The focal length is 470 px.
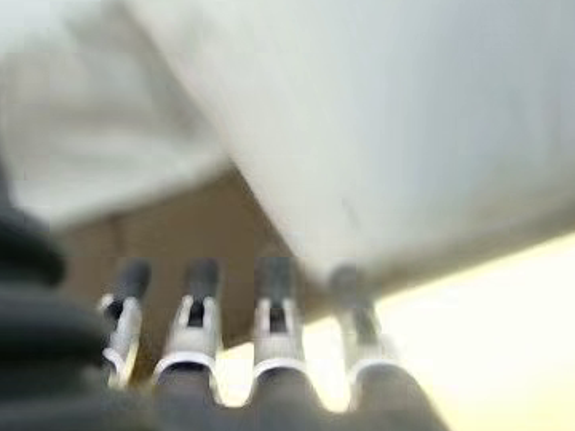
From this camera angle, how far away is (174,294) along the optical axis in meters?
0.42

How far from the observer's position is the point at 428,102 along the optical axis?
0.881 feet

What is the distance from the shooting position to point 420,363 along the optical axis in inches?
21.44

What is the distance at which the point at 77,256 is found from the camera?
17.82 inches

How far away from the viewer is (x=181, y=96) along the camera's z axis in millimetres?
395

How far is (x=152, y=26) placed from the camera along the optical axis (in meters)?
0.33
